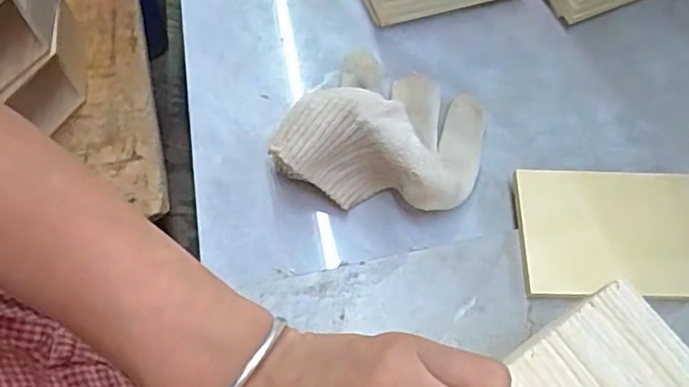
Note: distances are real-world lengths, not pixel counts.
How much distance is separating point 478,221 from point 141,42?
20.34 inches

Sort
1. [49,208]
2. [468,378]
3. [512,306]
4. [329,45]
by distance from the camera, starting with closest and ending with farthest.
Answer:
[468,378] < [49,208] < [512,306] < [329,45]

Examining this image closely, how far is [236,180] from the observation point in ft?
1.137

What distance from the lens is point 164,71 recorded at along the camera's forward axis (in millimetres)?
1259

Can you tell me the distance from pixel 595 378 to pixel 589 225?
11.6 cm

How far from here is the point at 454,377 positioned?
18.5 cm

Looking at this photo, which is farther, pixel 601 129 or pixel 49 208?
pixel 601 129

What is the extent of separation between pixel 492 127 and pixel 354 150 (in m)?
0.101

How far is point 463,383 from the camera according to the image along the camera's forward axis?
184 mm

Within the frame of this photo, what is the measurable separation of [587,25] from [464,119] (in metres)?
0.129

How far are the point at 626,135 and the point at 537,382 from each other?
22.2 cm

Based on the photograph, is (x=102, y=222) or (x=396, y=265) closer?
(x=102, y=222)

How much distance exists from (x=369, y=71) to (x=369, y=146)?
8.2 centimetres

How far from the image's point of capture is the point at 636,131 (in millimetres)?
376

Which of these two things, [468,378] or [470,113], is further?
[470,113]

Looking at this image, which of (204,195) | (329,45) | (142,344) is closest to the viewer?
(142,344)

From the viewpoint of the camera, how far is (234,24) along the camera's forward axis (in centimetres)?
39.4

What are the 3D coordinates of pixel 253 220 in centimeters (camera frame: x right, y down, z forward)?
(-5.3, 1.5, 33.7)

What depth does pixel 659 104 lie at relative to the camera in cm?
38.2

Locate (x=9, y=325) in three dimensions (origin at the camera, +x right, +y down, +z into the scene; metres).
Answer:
(-0.170, 0.067, 0.297)

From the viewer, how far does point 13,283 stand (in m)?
0.229

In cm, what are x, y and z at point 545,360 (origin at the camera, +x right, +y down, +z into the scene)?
(7.7, 6.4, 22.0)

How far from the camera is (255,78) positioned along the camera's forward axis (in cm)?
37.4
